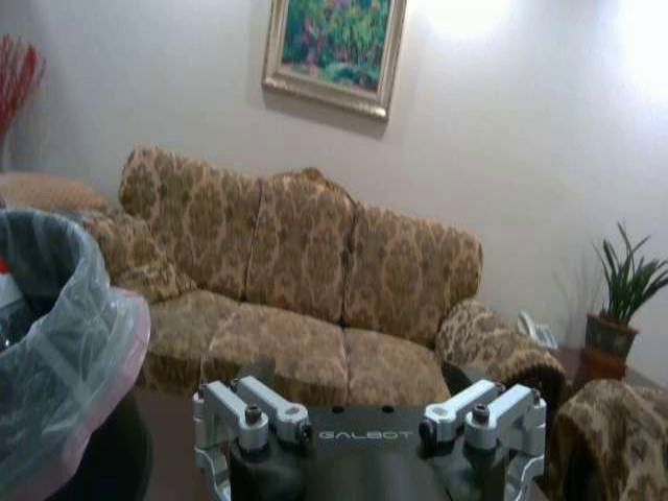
Distance between the surface at column 80, row 143 and the surface at column 416, row 203 please
Give it in m.
2.11
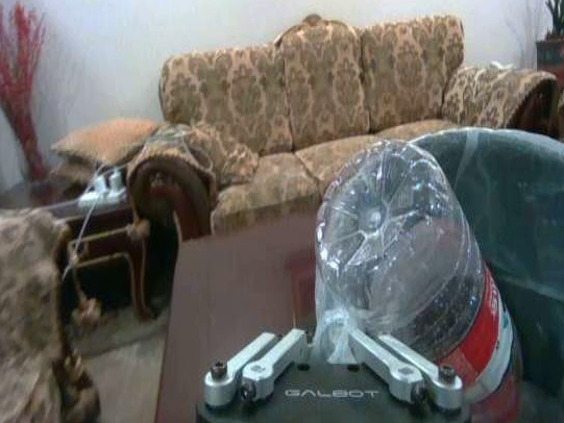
Distance between the surface at column 372, row 331 and the surface at column 432, row 221 please
Give it in m.
0.05
